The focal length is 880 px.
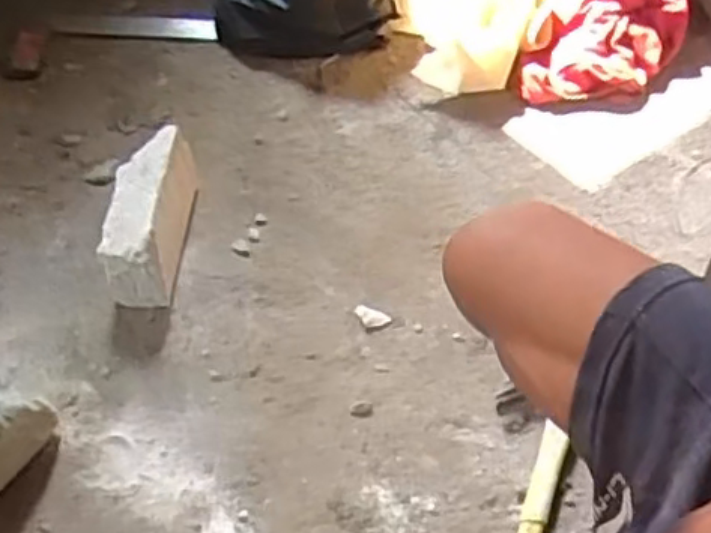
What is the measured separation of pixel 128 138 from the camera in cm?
106.6

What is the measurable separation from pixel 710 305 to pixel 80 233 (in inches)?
27.04

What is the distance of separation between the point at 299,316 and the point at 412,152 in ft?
0.85

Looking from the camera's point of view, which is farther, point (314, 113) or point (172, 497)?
point (314, 113)

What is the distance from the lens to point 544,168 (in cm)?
101.9

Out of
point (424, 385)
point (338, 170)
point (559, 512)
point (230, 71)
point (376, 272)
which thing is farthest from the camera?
point (230, 71)

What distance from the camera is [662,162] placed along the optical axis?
3.321ft

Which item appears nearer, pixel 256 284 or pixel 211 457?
pixel 211 457

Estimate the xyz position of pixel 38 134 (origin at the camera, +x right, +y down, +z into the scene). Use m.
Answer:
(-0.387, -0.162, 1.084)

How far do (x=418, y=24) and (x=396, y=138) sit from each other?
21.6 cm

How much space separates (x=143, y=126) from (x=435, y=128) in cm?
35.5

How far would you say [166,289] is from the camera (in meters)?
0.87

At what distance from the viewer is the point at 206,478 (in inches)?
30.66

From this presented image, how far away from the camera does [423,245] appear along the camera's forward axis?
94.6cm

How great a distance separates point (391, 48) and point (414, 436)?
570 mm

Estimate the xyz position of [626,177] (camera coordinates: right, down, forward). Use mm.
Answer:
(313, -103, 998)

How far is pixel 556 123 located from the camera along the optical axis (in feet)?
3.47

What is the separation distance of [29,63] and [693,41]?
879mm

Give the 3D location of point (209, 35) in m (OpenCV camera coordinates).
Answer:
(-0.200, -0.319, 1.206)

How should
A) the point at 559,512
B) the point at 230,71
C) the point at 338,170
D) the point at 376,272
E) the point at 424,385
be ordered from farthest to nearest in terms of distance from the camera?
the point at 230,71, the point at 338,170, the point at 376,272, the point at 424,385, the point at 559,512

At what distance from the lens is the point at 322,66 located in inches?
44.99

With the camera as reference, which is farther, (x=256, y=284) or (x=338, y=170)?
(x=338, y=170)

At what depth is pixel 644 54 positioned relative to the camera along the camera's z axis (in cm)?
107.4
